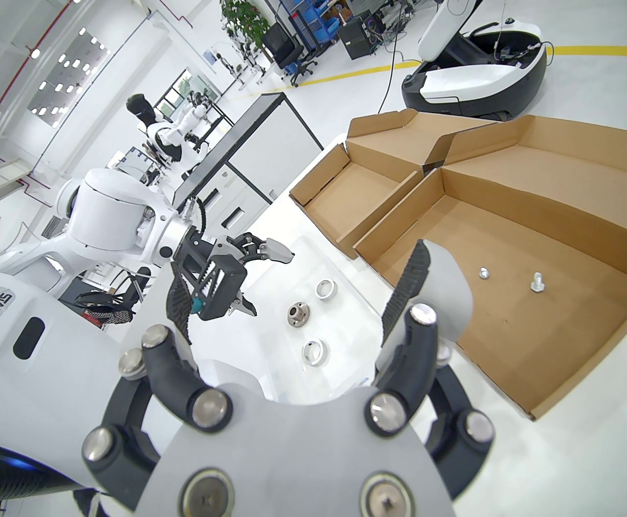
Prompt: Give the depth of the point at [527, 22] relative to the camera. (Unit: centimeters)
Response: 117.2

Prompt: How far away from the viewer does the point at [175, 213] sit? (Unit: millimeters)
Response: 304

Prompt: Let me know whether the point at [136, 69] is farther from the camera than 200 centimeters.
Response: Yes

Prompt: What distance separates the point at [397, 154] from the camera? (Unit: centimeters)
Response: 51.3

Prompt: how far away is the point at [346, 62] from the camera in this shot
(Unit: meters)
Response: 3.367

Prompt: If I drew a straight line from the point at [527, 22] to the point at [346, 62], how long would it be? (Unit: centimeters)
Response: 272.1

